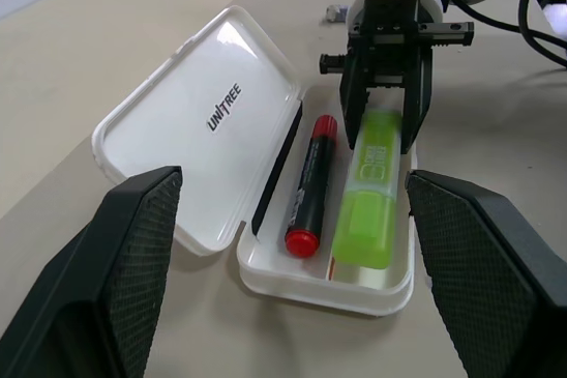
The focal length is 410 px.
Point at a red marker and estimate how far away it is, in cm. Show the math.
Position in the image: (308, 184)
Edges: (300, 183), (326, 189)
Size in pixels = √((326 - 300)² + (189 - 183)²) = 27 px
Real size ≈ 1.6 cm
Depth = focal length · real size / size in pixels = 410 · 1.6 / 27 = 24.3 cm
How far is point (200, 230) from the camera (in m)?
0.217
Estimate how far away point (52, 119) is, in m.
0.386
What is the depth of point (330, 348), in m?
0.182
